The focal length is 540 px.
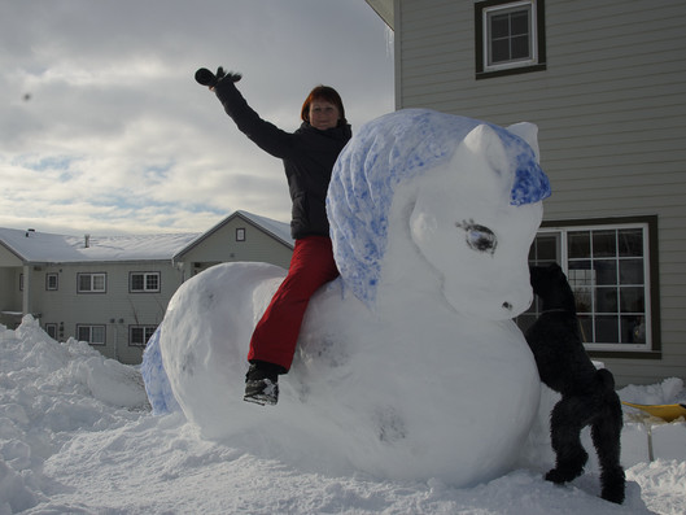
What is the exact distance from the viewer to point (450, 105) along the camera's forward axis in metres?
7.25

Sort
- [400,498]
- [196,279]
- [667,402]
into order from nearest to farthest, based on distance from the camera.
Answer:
[400,498]
[196,279]
[667,402]

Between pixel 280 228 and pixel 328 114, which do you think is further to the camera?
pixel 280 228

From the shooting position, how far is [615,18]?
646 cm

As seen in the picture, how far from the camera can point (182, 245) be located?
18.0 metres

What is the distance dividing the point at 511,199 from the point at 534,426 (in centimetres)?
91

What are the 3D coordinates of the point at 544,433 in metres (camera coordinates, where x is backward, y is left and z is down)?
(-2.01, -0.75, 0.66)

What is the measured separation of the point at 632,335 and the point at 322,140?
5490 mm

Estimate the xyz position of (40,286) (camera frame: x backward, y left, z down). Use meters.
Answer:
(-19.33, 10.98, 1.03)

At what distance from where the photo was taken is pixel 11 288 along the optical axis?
20.4m

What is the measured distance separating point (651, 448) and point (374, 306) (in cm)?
293

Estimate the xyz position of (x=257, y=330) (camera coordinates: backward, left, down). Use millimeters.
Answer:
(-1962, 314, 266)

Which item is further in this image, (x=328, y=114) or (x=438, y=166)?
(x=328, y=114)

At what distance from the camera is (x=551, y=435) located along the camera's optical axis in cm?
185

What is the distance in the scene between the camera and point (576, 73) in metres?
6.61

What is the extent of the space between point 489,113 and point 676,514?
574cm

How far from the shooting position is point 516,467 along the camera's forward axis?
77.8 inches

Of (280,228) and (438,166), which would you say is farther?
(280,228)

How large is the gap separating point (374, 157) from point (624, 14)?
618 centimetres

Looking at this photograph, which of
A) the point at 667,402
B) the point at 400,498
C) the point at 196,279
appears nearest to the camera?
the point at 400,498

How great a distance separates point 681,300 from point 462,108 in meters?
3.49

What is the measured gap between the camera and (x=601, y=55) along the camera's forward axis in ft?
21.3

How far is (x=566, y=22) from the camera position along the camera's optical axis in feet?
21.9
